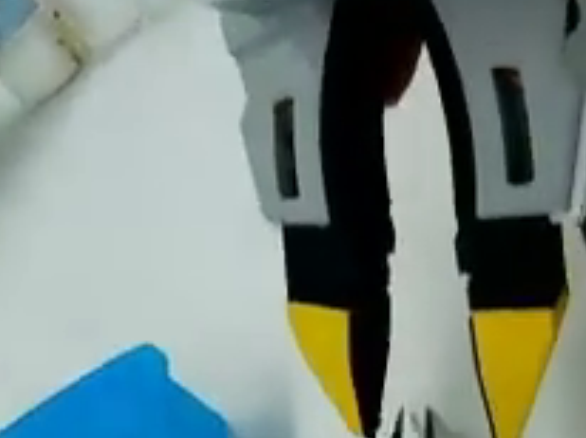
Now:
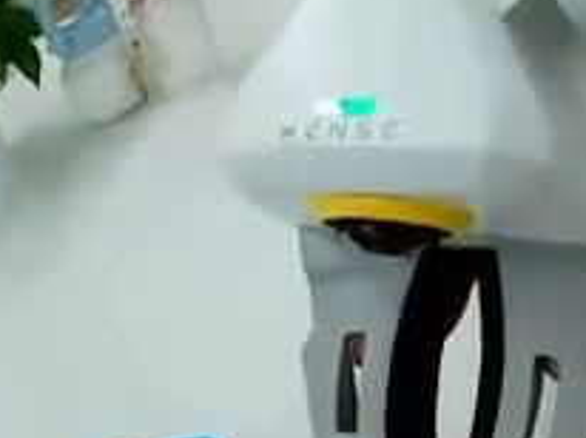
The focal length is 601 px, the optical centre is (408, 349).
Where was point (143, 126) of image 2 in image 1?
[81, 90]
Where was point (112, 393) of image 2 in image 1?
[78, 343]
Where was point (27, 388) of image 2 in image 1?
[3, 364]
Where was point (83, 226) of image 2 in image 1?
[37, 197]
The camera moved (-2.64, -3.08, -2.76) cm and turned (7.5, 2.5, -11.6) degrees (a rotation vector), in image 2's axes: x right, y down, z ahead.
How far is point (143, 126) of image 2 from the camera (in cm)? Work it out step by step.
In image 1: (81, 90)
Lens distortion: too large to triangulate
Depth by eye ≈ 58.3 cm
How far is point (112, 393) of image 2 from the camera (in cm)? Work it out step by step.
In image 1: (78, 343)
Lens distortion: too large to triangulate
Depth by eye ≈ 33.7 cm
